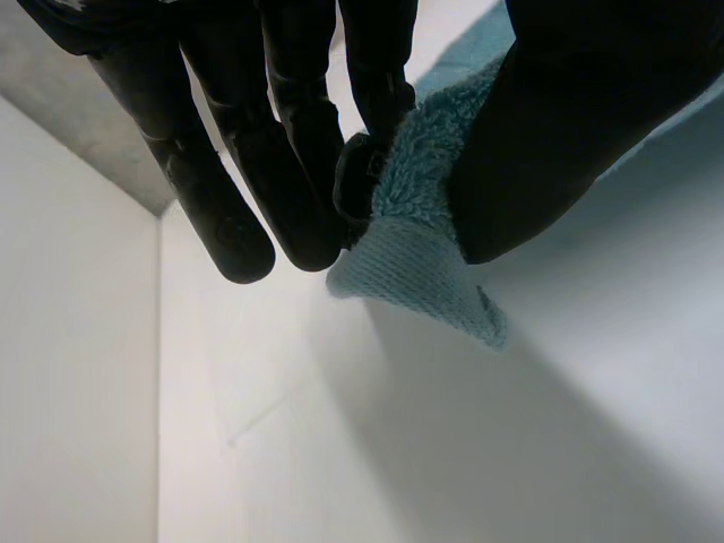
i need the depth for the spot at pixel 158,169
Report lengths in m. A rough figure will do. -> It's 0.70 meters away.
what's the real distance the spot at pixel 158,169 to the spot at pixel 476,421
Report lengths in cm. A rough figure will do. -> About 67 centimeters.
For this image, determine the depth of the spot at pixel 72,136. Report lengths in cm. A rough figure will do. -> Roughly 63 centimeters.
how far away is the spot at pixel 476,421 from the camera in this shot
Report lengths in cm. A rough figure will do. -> I'd estimate 20 centimeters.
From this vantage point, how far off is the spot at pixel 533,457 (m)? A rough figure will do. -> The spot at pixel 533,457 sits about 0.17 meters away.
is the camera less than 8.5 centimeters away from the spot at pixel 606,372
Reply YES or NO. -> NO.
